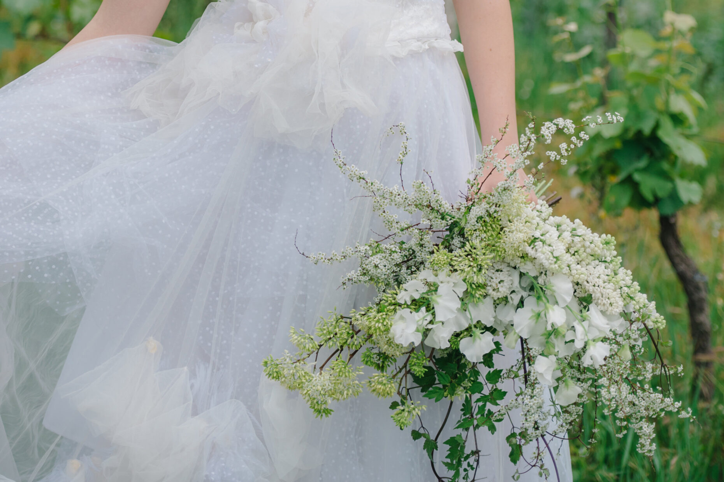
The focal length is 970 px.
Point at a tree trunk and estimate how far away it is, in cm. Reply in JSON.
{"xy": [693, 304], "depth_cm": 200.9}
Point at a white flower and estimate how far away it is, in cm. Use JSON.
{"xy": [528, 317], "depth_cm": 120.4}
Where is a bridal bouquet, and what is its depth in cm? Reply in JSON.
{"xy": [484, 313], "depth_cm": 122.9}
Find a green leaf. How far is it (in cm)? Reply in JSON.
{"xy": [680, 143], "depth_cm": 200.9}
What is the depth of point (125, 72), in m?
1.45
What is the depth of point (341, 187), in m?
1.33
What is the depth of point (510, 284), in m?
1.23
